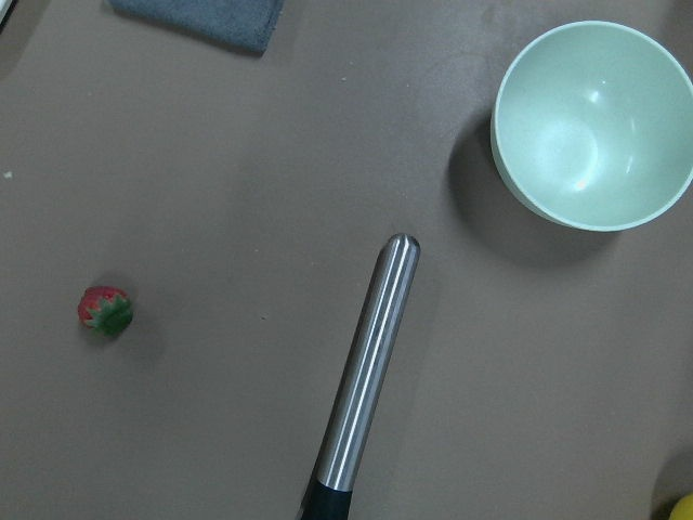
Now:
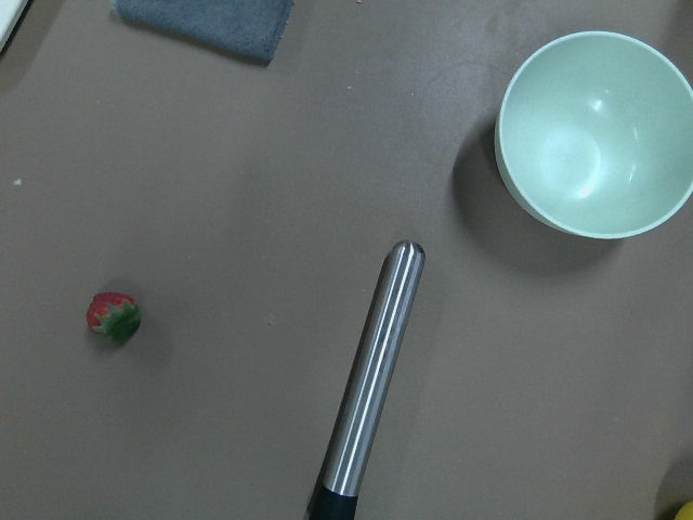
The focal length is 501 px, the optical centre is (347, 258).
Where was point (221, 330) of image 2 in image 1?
[214, 324]
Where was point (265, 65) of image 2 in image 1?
[259, 56]
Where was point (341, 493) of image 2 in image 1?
[335, 487]
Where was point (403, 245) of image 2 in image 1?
[398, 238]
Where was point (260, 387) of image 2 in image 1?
[254, 381]
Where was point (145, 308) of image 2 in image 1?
[137, 302]
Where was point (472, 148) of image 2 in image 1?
[468, 140]
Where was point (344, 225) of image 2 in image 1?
[339, 218]
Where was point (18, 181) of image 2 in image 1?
[9, 174]
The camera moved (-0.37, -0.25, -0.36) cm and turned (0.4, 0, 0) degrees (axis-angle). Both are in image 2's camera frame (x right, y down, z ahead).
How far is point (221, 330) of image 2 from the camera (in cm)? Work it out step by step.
Match in image 1: (214, 324)
Lens distortion: small
With the camera's turn undone = (214, 324) rotated by (-0.4, 0, 0) degrees = (214, 328)
Shift in x = 214 - 221 = -7 px, too small to triangulate
Estimated depth ≈ 35.0 cm
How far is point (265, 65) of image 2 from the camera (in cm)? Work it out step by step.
Match in image 1: (259, 56)
Lens distortion: small
With the camera's turn undone = (259, 56) rotated by (-0.4, 0, 0) degrees = (259, 60)
Shift in x = 259 - 265 = -6 px, too small to triangulate
Estimated depth ≈ 36.7 cm
